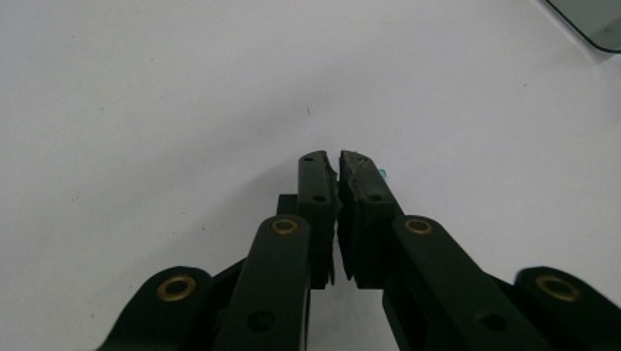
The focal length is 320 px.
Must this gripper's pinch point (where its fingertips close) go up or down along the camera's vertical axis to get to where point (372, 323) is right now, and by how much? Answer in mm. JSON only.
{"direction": "down", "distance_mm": 45}

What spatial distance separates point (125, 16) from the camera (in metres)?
0.145

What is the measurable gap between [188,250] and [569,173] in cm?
15.3

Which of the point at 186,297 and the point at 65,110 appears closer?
the point at 186,297

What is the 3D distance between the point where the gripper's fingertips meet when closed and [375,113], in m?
0.043

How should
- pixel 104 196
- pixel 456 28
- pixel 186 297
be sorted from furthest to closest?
pixel 456 28 > pixel 104 196 > pixel 186 297

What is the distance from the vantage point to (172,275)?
6.2 centimetres

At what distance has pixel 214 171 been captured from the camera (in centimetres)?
12.5

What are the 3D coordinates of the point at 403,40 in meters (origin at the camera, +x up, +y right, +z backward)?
(0.062, 0.043, -0.145)

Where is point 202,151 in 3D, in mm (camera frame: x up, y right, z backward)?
(10, -43, -127)

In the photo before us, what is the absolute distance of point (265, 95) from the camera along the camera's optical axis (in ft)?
0.443

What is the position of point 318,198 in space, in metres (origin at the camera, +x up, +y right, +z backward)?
(-0.006, 0.002, -0.083)

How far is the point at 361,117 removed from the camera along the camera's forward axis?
5.24 inches

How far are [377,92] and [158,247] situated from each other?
10.7 cm

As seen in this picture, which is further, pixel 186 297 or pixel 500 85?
pixel 500 85

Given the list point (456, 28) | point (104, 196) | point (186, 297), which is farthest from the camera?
point (456, 28)

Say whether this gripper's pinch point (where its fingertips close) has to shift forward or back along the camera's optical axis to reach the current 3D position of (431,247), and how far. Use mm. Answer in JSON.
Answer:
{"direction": "back", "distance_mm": 45}

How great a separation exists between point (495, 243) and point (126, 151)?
148 mm

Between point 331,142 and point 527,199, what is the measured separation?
0.081 meters

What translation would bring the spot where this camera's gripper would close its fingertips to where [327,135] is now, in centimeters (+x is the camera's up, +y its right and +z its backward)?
(2.3, -0.3, -1.8)

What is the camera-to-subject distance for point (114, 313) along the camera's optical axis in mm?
108

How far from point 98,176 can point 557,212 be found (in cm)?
18.0

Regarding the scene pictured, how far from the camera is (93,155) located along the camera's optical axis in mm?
126

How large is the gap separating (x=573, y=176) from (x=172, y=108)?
0.167 m

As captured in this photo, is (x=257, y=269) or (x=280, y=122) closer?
(x=257, y=269)

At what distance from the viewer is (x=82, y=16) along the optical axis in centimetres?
14.4

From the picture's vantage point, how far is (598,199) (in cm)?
12.4
